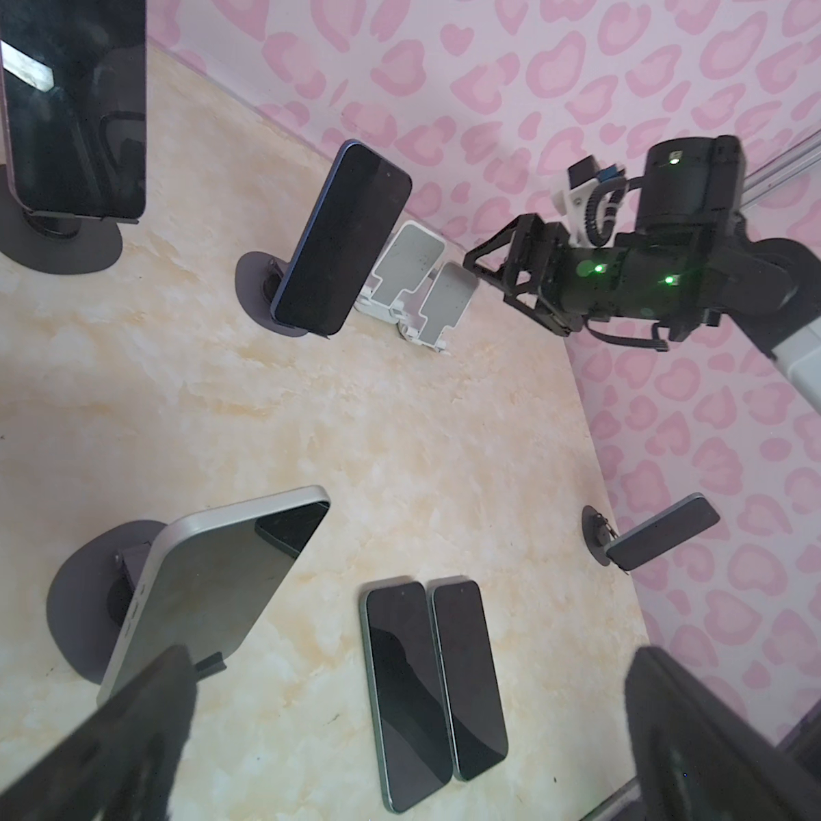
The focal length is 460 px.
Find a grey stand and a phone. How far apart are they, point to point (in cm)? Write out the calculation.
Grey stand: pixel (260, 269), depth ≈ 43.8 cm
Phone: pixel (365, 189), depth ≈ 35.6 cm
Gap across the image ≈ 11.3 cm
Depth gap = 43.8 − 35.6 = 8.2 cm
Total distance = √(gap across the image² + depth gap²) = √(11.3² + 8.2²) = 14.0 cm
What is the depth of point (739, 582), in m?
0.697
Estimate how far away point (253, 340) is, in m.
0.405
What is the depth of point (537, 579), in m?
0.567
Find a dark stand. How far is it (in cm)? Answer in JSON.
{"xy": [50, 243], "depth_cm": 31.7}
